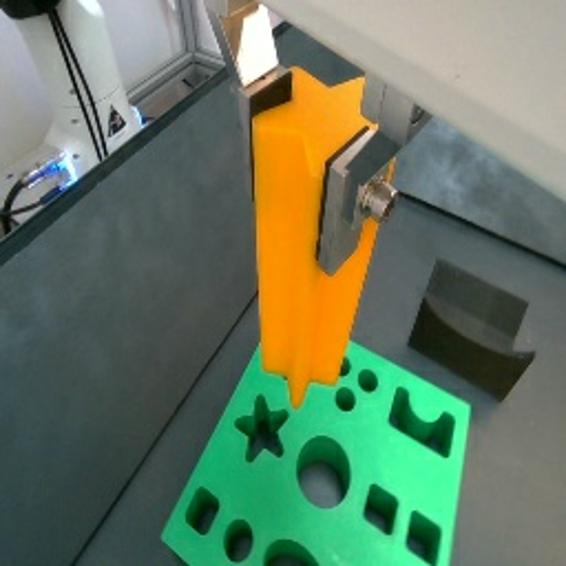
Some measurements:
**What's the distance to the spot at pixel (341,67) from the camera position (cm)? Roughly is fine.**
Estimated at 66 centimeters.

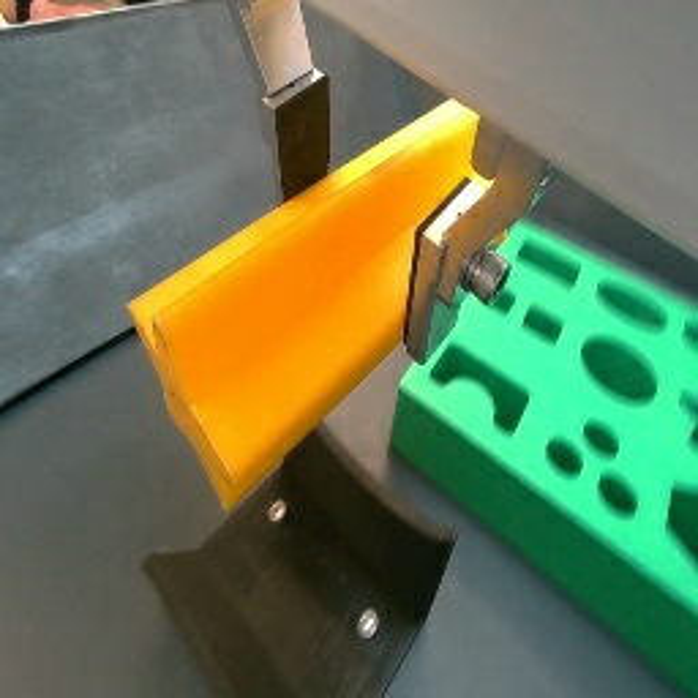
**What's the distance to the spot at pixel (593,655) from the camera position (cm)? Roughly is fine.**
Estimated at 25 centimeters.

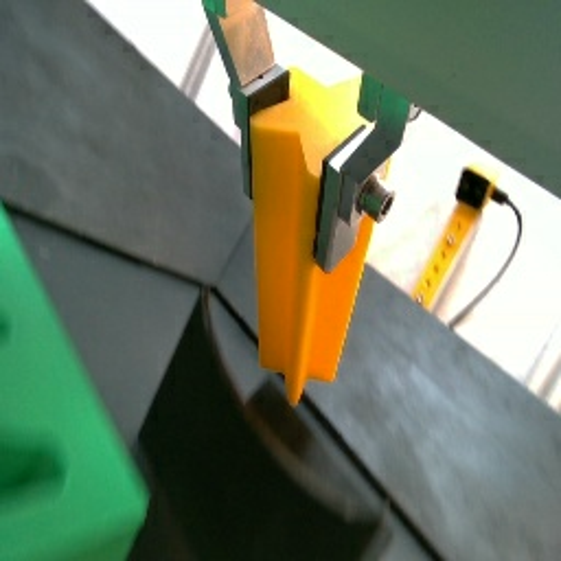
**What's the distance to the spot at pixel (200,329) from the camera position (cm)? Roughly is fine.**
Estimated at 18 centimeters.

